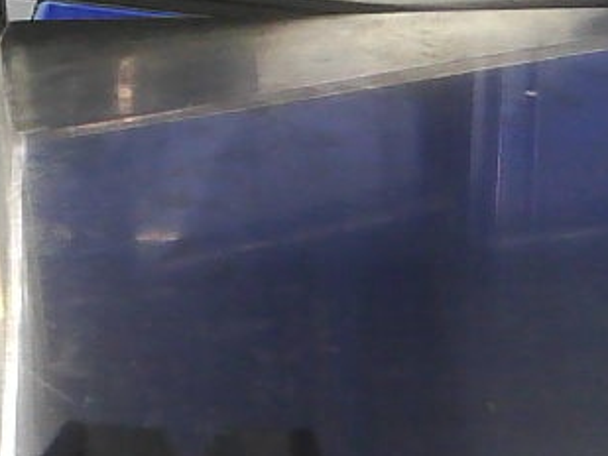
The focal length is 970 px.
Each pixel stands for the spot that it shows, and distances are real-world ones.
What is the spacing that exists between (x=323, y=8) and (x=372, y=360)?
33.4 centimetres

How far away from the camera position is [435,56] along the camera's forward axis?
0.54m

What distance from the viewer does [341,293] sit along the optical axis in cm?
33.3

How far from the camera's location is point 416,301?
1.088 feet

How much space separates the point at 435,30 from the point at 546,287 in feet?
0.87

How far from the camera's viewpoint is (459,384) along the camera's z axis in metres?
0.29

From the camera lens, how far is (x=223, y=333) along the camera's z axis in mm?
302

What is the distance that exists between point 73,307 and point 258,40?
0.28 meters

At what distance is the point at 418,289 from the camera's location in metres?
0.34

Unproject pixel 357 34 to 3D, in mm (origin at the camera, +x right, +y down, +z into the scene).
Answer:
(29, -110, 567)

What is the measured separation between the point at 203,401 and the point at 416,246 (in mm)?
123

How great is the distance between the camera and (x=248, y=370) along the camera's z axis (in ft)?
0.94

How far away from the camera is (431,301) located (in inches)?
13.09

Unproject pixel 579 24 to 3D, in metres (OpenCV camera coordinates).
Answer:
(0.156, -0.117, 0.597)

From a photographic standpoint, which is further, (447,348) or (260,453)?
(447,348)

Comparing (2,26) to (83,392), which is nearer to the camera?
(83,392)

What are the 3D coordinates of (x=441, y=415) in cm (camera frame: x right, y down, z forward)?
(3.8, 5.3, 27.8)

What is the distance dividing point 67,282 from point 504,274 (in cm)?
15.1

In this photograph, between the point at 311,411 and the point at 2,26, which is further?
the point at 2,26

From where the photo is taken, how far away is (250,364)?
0.29 meters

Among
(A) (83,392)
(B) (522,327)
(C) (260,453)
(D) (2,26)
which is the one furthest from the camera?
(D) (2,26)

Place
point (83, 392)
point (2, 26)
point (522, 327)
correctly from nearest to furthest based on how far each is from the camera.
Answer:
1. point (83, 392)
2. point (522, 327)
3. point (2, 26)
